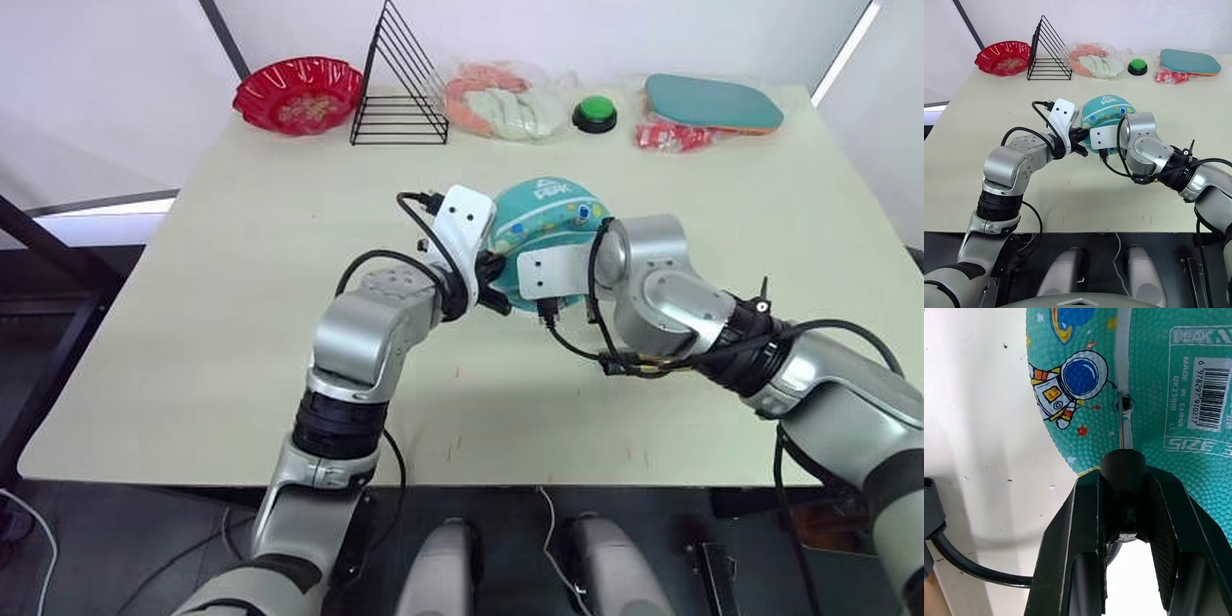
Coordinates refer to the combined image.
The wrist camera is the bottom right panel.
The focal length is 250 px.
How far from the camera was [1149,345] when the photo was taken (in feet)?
0.29

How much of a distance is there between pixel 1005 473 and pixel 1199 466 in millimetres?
107

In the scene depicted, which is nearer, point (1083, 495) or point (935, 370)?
point (1083, 495)

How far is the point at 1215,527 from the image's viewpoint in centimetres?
6.4

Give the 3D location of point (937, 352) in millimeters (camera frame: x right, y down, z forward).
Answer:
(-61, -47, 112)

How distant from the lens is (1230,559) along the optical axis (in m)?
0.06

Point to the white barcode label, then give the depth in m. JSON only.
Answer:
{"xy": [1209, 388], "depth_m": 0.088}

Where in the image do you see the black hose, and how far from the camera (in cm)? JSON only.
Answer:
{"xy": [976, 568], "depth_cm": 16.9}

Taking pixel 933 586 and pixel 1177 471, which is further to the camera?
pixel 933 586

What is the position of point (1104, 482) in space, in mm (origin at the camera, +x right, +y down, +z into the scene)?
(9, 7, 86)

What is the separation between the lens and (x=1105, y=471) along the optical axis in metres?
0.09

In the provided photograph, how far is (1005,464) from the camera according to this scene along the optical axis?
0.15 metres

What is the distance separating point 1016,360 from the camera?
12.5 centimetres

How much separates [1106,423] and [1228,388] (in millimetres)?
47

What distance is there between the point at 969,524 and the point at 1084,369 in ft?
0.39

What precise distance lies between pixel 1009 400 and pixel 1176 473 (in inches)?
3.59

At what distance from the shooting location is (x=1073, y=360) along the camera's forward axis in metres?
0.09

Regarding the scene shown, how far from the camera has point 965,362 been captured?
0.387 ft

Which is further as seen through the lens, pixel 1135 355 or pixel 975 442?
pixel 975 442

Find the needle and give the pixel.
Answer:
[1122, 435]
